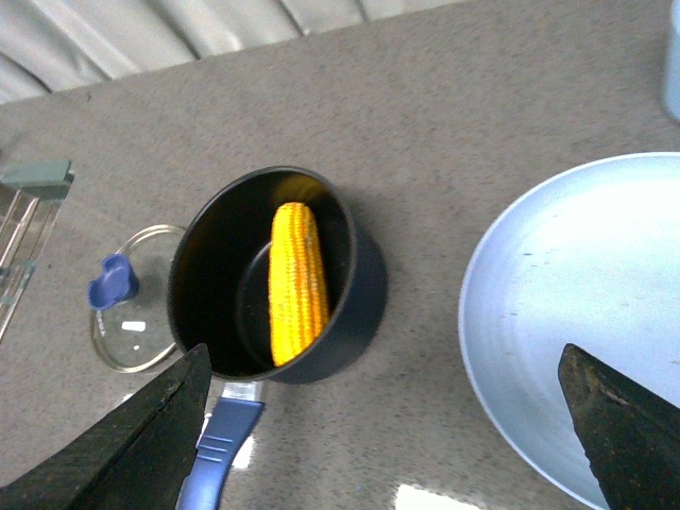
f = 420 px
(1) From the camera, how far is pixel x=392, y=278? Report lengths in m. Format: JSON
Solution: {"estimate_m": 0.361}
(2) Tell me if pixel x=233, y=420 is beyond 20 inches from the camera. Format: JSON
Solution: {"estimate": false}
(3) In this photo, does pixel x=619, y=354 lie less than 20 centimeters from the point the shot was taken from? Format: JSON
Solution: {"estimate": false}
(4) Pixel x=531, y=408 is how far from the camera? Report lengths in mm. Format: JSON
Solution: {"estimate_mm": 275}
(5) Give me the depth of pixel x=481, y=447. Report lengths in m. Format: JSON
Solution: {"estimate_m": 0.289}
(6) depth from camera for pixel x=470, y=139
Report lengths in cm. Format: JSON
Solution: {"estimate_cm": 37.9}
